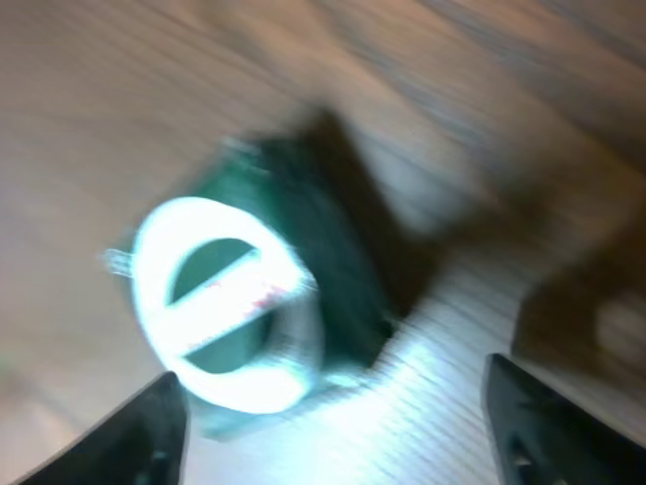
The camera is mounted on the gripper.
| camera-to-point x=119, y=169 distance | 15.2 cm. |
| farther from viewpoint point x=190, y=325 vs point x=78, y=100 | Point x=78, y=100. |
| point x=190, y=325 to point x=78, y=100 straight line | 10.2 cm. |
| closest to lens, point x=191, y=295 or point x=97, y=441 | Point x=97, y=441. |
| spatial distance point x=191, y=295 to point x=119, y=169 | 7.4 cm. |
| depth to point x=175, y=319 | 10.7 cm. |
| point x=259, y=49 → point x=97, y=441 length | 9.6 cm. |
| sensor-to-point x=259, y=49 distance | 11.4 cm. |
